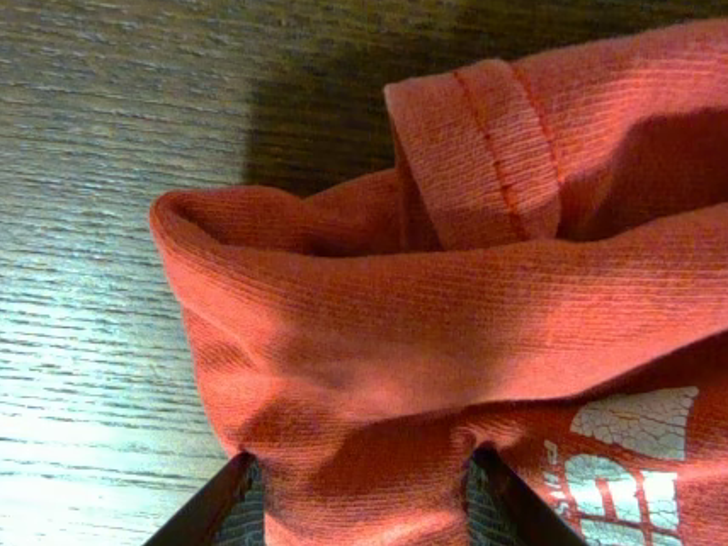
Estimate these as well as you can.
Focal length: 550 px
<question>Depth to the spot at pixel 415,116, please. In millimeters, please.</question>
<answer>It's roughly 71 millimeters from the lens.</answer>
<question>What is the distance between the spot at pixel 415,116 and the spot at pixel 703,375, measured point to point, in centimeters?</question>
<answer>I'd say 5.7 centimeters.</answer>
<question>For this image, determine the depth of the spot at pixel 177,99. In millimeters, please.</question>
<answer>About 88 millimeters.</answer>
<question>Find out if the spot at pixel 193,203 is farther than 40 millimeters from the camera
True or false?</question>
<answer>true</answer>
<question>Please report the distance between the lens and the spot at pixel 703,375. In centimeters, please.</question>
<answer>Somewhere near 8.1 centimeters.</answer>
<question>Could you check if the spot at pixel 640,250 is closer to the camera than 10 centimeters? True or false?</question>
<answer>true</answer>
